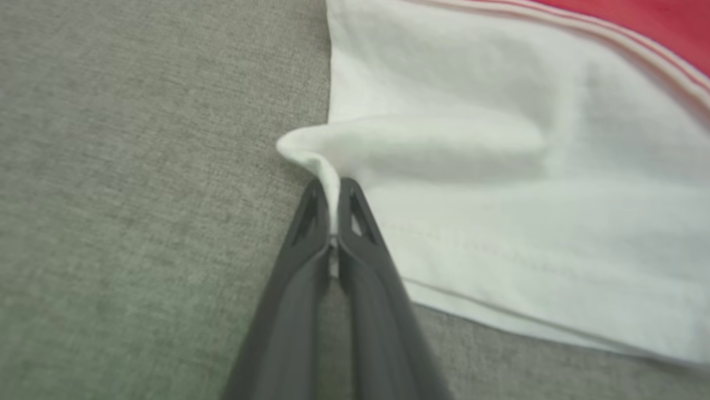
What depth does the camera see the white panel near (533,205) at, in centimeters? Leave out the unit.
10.6
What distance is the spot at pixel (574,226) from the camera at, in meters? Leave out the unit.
0.105
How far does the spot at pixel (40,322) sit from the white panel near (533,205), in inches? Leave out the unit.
5.0
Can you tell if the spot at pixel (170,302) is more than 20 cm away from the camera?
No
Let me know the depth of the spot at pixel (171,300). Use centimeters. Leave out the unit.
8.4
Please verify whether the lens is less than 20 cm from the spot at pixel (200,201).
Yes
